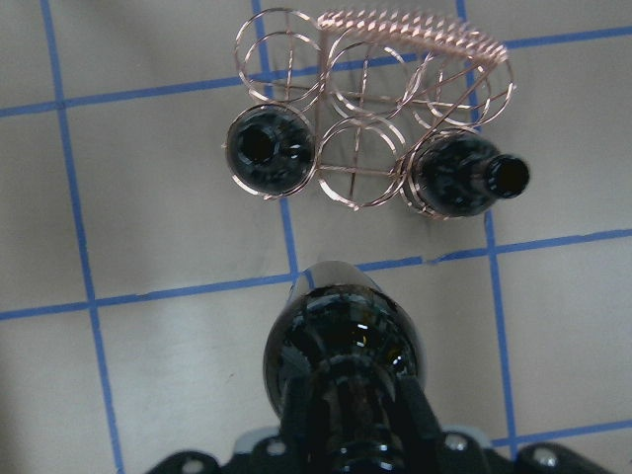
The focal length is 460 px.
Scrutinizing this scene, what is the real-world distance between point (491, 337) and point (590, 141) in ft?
0.855

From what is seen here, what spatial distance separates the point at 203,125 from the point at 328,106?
0.147m

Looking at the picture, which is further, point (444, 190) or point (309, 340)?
point (444, 190)

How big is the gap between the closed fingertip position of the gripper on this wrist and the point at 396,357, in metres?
0.034

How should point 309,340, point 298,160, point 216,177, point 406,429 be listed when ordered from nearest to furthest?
point 406,429
point 309,340
point 298,160
point 216,177

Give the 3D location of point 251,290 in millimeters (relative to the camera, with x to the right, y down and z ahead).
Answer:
(-84, 68, 544)

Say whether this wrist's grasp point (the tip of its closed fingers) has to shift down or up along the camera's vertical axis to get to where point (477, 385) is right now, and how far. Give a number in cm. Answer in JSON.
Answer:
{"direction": "down", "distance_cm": 12.4}

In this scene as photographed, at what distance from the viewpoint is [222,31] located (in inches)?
20.73

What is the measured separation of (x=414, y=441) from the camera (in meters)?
0.124

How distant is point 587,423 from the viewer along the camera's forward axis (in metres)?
0.559

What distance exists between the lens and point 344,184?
0.538 meters

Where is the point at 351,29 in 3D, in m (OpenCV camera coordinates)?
(0.028, -0.197, 0.439)

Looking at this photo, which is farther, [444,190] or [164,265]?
[164,265]

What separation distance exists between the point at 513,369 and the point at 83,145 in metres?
0.577

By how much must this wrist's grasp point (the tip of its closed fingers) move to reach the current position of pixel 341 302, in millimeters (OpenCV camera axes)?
(-3, -31, 36)

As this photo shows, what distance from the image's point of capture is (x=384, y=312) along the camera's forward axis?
0.196 metres

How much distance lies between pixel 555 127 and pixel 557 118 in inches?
0.46

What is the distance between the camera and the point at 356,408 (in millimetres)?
133

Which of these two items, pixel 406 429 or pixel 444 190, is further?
pixel 444 190

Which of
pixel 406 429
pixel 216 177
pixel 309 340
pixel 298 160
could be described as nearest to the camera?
pixel 406 429

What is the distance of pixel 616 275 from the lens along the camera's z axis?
54.9 centimetres

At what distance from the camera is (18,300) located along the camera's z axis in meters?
0.541

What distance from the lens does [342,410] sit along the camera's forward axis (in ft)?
0.439

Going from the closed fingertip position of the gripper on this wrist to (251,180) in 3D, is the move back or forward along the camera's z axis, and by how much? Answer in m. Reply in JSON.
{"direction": "forward", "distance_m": 0.217}

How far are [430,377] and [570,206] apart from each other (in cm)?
26.5

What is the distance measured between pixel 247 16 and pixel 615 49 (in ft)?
1.423

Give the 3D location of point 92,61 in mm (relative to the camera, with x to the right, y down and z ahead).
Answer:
(-266, -200, 527)
